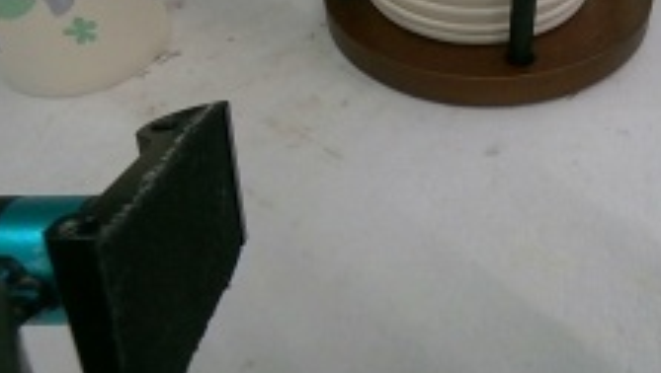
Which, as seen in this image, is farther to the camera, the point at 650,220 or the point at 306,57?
the point at 306,57

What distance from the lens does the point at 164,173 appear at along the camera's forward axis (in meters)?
0.086

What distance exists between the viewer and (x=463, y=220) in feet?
0.497

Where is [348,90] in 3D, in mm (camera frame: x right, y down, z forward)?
(6, -28, 189)

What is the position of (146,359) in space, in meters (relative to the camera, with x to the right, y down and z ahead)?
(-0.021, 0.020, 0.079)

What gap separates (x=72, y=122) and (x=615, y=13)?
16.2 cm

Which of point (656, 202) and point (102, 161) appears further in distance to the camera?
point (102, 161)

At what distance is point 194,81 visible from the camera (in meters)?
0.202

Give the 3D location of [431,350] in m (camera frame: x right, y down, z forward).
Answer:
(0.021, 0.034, 0.130)

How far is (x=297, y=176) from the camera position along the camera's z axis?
0.553ft

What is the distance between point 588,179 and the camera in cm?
15.4

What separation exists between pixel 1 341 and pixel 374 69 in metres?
0.141

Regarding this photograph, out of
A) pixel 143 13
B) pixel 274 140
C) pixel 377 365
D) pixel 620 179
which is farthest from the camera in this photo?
pixel 143 13

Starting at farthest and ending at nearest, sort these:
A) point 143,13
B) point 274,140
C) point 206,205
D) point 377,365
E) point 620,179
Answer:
point 143,13 > point 274,140 > point 620,179 > point 377,365 > point 206,205

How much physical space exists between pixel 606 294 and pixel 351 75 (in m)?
0.099

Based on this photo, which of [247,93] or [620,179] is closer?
[620,179]

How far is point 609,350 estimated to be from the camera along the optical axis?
123mm

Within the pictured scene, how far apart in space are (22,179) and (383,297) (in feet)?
0.341

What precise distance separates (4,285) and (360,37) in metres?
0.137

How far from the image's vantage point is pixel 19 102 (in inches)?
8.09

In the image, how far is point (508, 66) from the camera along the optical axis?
0.172 m

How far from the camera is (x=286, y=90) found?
7.60 inches
